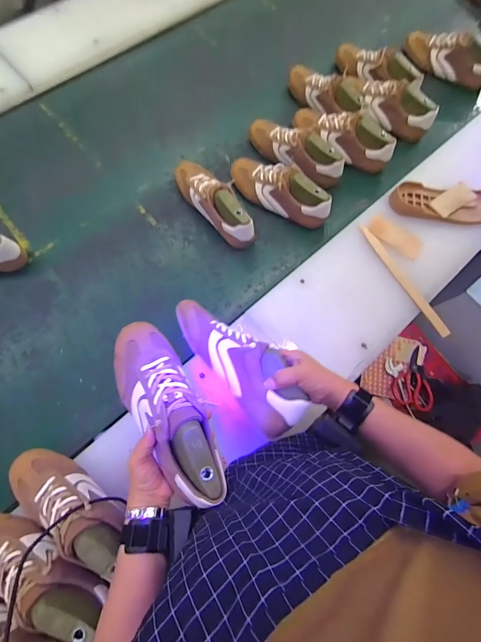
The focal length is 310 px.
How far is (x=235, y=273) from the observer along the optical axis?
729 millimetres

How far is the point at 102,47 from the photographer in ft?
2.937

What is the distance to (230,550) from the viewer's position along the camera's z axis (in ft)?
0.826

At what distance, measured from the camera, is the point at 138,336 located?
1.512 ft

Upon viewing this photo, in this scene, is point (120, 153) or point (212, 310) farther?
point (120, 153)

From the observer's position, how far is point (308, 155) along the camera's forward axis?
0.787 metres

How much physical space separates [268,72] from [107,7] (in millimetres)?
504

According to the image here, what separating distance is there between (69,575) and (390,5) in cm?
169.8

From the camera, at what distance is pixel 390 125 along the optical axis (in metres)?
0.883

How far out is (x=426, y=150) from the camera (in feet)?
2.821

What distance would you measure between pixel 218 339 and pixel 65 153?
2.328ft

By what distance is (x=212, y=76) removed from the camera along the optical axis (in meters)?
1.003

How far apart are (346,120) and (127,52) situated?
67.6 centimetres

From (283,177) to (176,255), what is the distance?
1.022ft

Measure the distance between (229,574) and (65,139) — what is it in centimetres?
100.9

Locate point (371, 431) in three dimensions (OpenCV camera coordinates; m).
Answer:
(0.183, 0.155, 0.434)

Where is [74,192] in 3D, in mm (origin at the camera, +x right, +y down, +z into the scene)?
(-419, -324, 783)

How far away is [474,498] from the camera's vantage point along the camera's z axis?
0.251 m

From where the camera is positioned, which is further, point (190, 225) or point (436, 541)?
point (190, 225)

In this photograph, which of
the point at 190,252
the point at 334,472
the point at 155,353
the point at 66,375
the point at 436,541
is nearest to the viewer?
the point at 436,541

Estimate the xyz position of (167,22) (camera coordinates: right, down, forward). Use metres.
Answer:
(-0.220, -0.899, 0.931)

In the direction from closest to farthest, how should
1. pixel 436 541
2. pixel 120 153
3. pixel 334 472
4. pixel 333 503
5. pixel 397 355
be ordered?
1. pixel 436 541
2. pixel 333 503
3. pixel 334 472
4. pixel 120 153
5. pixel 397 355

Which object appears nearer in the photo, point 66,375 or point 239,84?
point 66,375
